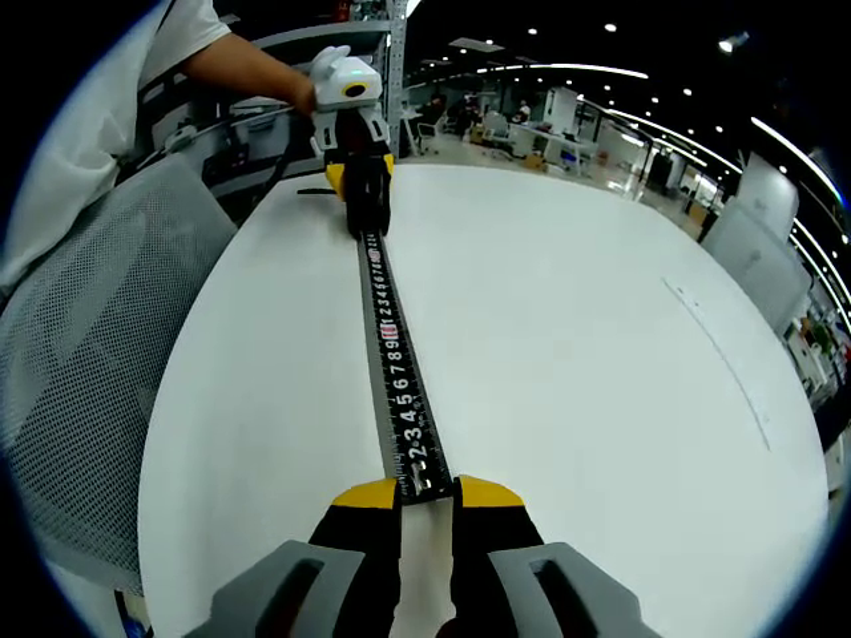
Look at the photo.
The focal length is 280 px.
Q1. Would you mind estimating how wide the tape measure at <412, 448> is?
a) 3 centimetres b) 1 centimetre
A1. a

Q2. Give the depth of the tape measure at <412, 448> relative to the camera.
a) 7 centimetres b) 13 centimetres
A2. b

